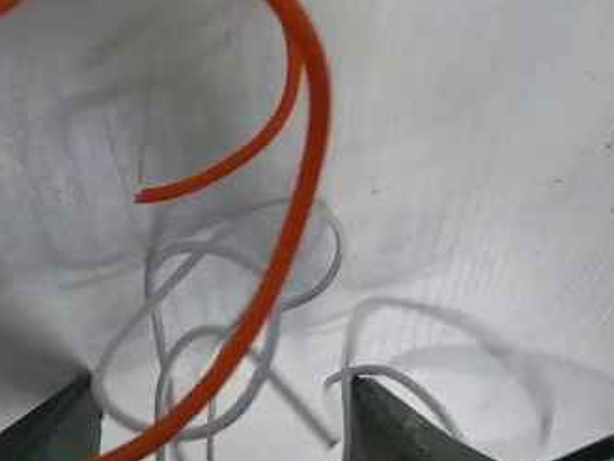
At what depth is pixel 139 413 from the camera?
0.500 ft

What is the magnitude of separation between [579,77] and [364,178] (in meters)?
0.04

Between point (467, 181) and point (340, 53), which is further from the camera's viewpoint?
point (467, 181)

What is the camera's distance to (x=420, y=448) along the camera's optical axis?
0.10 m

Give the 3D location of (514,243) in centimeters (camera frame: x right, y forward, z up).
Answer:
(4.5, 16.7, -0.3)

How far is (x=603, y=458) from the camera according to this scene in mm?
375

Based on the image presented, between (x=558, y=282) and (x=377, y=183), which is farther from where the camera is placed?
(x=558, y=282)

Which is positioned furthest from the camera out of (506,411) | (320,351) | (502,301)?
(506,411)

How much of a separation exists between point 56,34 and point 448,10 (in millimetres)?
55

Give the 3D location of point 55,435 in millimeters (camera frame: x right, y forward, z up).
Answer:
(-39, 107, -31)

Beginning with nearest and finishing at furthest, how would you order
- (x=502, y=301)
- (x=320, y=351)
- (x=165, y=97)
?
(x=165, y=97), (x=320, y=351), (x=502, y=301)

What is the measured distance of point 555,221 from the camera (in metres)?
0.17

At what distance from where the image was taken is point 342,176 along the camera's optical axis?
12.5 centimetres

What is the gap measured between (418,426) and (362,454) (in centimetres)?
2.2

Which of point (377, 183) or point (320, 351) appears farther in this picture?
point (320, 351)

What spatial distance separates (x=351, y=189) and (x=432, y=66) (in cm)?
2.5

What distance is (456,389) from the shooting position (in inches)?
8.55

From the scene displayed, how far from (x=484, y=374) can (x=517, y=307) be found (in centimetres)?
3.4

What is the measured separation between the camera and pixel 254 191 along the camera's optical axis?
118mm

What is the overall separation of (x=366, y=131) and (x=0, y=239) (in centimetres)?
5.9

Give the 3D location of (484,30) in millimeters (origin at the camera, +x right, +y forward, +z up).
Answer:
(26, 116, 29)

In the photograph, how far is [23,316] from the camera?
0.12 meters

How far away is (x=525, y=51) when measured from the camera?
123 millimetres
